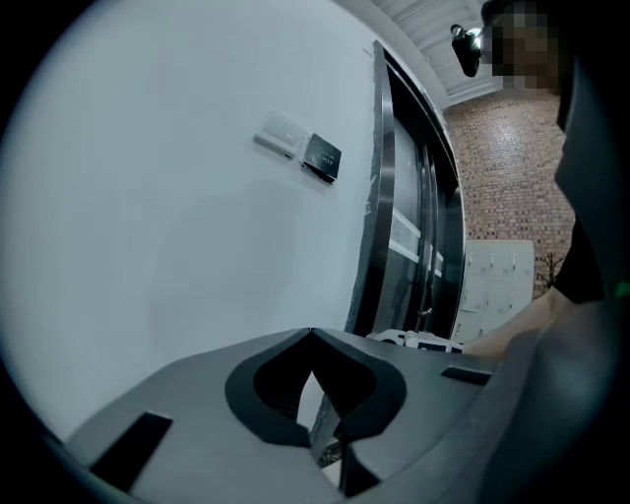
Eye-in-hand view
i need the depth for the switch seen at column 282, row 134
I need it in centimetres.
Around 24.4 centimetres.

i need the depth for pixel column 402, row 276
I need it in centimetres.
Around 82.3 centimetres.

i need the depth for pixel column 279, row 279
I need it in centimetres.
Around 25.1 centimetres.

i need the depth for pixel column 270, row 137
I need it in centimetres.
Around 23.3 centimetres.

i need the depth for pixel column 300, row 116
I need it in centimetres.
Around 26.8 centimetres.

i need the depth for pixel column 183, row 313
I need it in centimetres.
Around 16.9 centimetres.

